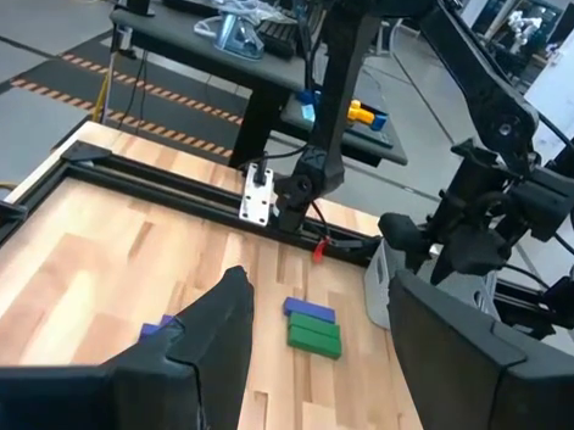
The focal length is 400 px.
How far from the camera would you say the spot at (234, 215) is (cm)? Return JSON.
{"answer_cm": 67.7}
how far away is the spot at (265, 76) from the camera in this shot
Report lengths in cm. Return JSON.
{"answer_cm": 91.8}
Relative to the camera, is the spot at (361, 158) nearer than the spot at (488, 261)? Return JSON.
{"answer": false}
From the camera's point of view, is the spot at (54, 185) or the spot at (37, 121) farther away? Return JSON.
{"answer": "spot at (37, 121)"}
how far between the spot at (37, 121) and the spot at (60, 140)
Report lengths in cm. Return JSON.
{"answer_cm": 20.1}
Please compute the straight-line distance between the spot at (488, 261) and the spot at (54, 185). Report lengths in cm. Return JSON.
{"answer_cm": 61.2}
